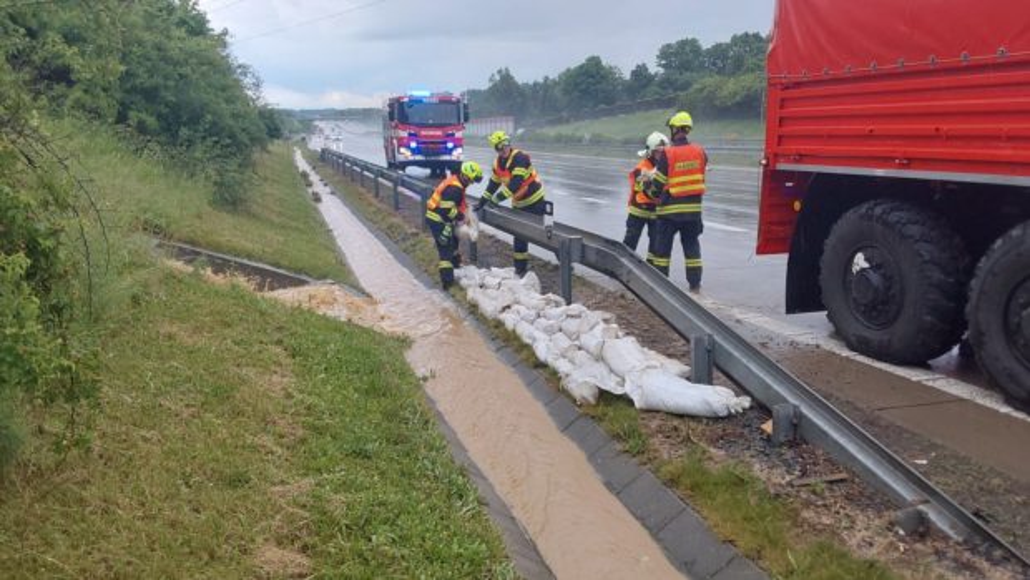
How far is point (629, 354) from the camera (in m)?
5.86
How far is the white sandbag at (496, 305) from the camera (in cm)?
869.5
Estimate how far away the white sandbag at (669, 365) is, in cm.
570.7
